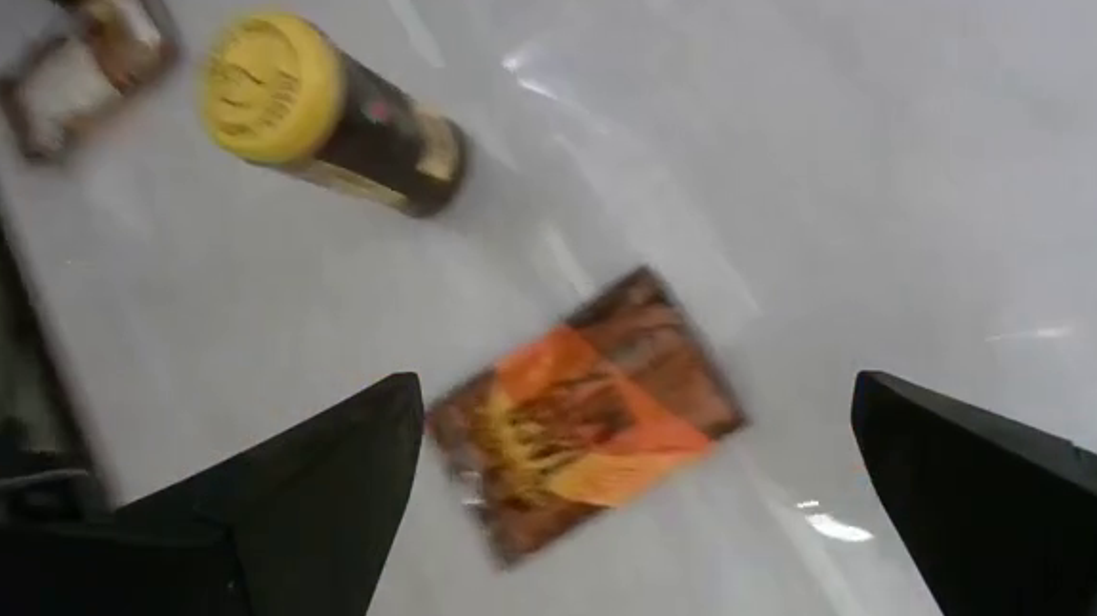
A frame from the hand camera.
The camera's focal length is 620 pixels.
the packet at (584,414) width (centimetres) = 7.8
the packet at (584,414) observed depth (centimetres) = 25.7
